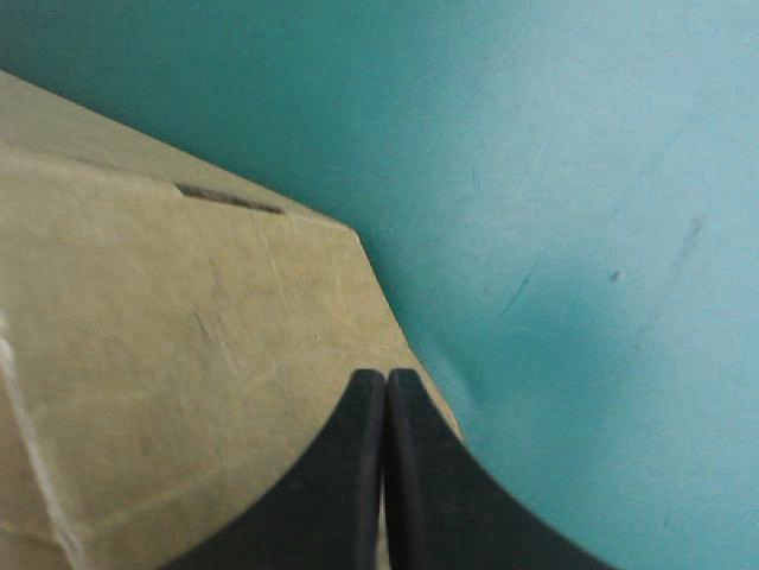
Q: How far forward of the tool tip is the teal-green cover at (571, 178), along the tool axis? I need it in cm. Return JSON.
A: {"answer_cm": 15.9}
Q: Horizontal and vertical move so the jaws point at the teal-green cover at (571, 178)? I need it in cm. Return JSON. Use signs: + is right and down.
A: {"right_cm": 8.5, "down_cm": -1.2}
